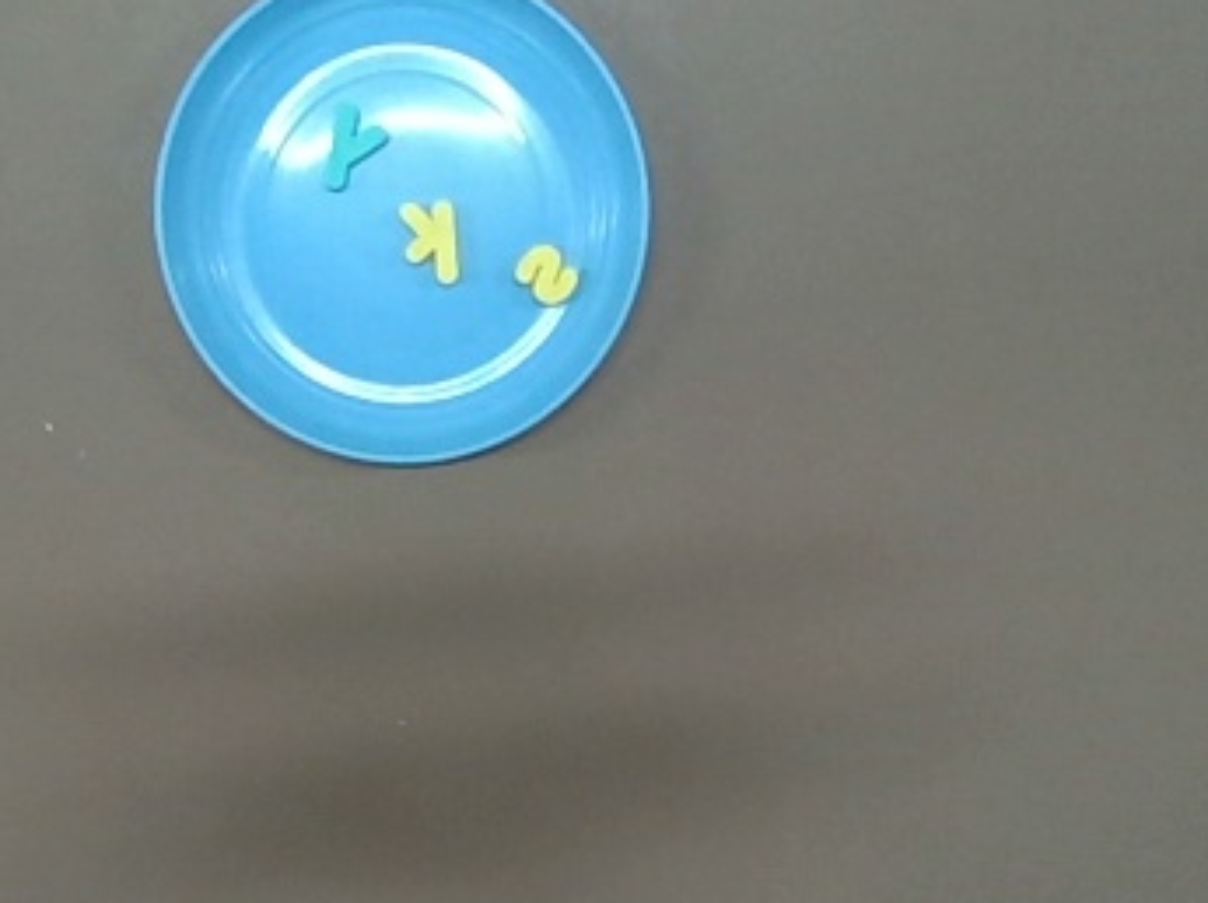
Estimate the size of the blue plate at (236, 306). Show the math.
Actual size: about 20.0 cm
Edges: (224, 30), (581, 387)
Apparent size = sqrt((581 - 224)^2 + (387 - 30)^2) = 505 px
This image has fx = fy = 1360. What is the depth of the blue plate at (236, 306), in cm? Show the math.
Depth = focal length * actual size / apparent size = 1360 * 20.0 / 505 = 53.9 cm
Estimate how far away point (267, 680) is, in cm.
60.8
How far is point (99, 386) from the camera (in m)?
0.58
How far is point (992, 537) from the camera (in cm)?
58.9
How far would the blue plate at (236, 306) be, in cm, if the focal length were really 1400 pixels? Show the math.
Depth = focal length * actual size / apparent size = 1400 * 20.0 / 505 = 55.4 cm
